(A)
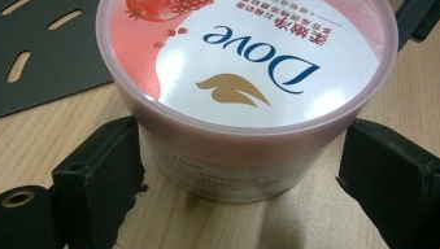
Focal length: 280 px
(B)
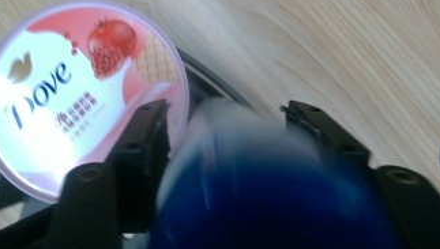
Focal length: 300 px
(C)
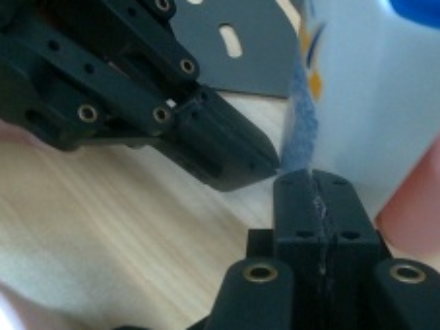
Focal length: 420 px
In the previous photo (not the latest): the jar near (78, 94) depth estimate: 0.129 m
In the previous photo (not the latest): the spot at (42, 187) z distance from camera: 0.126 m
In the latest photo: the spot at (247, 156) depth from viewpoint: 0.150 m
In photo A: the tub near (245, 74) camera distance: 0.071 m
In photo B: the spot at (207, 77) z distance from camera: 0.207 m
